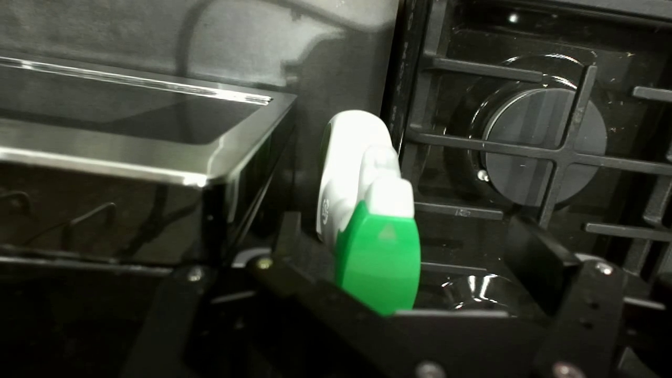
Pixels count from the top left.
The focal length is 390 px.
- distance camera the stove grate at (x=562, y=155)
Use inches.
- 13 inches
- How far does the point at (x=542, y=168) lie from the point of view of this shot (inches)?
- 14 inches
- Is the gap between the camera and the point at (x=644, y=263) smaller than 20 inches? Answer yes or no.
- yes
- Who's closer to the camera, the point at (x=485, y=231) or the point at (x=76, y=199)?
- the point at (x=76, y=199)
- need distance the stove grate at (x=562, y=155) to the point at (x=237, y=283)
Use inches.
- 12 inches
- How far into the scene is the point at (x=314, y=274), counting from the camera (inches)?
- 18 inches
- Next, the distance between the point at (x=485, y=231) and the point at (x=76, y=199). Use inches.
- 16 inches
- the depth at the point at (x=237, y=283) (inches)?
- 4 inches
